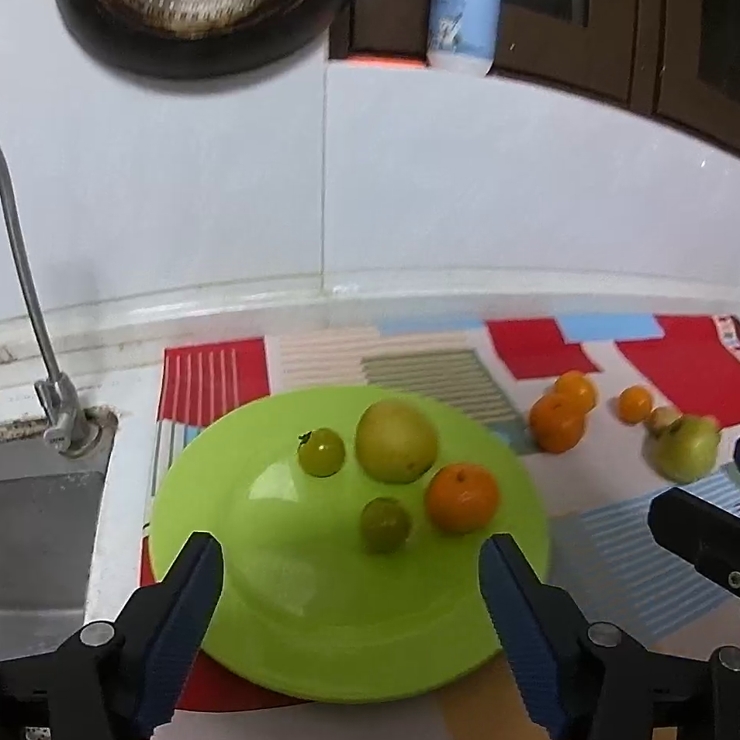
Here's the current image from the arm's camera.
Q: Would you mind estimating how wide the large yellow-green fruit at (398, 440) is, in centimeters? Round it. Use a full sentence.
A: A grasp on the large yellow-green fruit at (398, 440) requires a jaw opening of about 5 centimeters.
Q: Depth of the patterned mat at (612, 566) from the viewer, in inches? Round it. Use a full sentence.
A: The patterned mat at (612, 566) is at a depth of 10 inches.
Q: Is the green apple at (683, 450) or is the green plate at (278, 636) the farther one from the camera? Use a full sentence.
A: Of the green apple at (683, 450) and the green plate at (278, 636), the one sitting further away is the green apple.
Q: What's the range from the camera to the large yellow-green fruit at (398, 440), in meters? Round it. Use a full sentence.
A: The large yellow-green fruit at (398, 440) has a depth from the camera of 0.27 meters.
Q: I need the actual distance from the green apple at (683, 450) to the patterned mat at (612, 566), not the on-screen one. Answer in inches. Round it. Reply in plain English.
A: Straight-line distance, the green apple at (683, 450) to the patterned mat at (612, 566): 4 inches.
